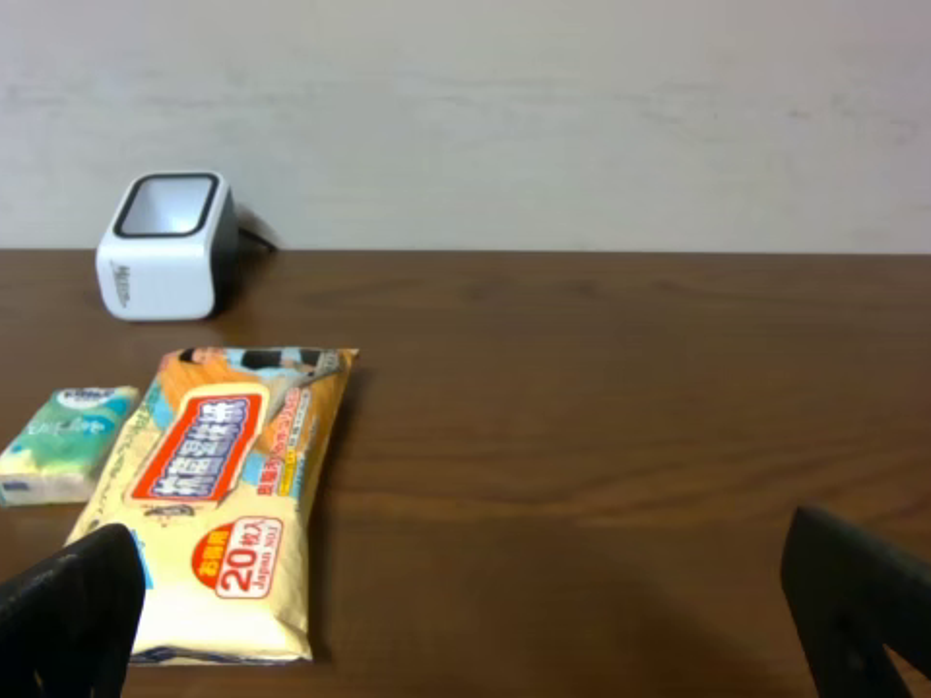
Prompt: Would the orange pack at (x=231, y=493) need a longer hook than the white scanner to pull it in to the camera?
Response: no

Prompt: If a cloth were dragged sideways across the view toward the left, which would be the final one it met, the small tissue pack at (x=64, y=444) or the orange pack at (x=231, y=493)?
Response: the small tissue pack

Prompt: To move the small tissue pack at (x=64, y=444) toward the frame edge it is already nearest, should the wrist yaw left or right?
Response: right

Prompt: Suppose scene points in front of the lens get negative z values. Which object's z is the minimum of the two, the small tissue pack at (x=64, y=444) or the white scanner?
Response: the white scanner

Prompt: Of the two sideways gaps around the white scanner, is the gap to the left border the larger one?
Response: no

